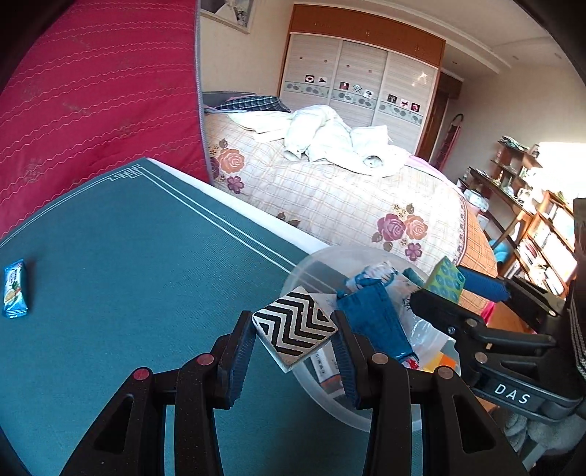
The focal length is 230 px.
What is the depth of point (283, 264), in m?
0.273
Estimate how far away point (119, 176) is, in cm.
35.9
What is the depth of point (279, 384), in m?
0.165
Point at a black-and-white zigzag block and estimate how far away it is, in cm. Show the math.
Pixel: (295, 326)
Opposite edges: (265, 345), (320, 308)
Size in the image = sqrt((320 - 265)^2 + (345 - 308)^2) = 66 px
Physical size: about 3.3 cm
Depth = focal length * physical size / size in the image = 230 * 3.3 / 66 = 11.5 cm
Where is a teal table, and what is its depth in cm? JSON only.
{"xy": [128, 256], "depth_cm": 22.7}
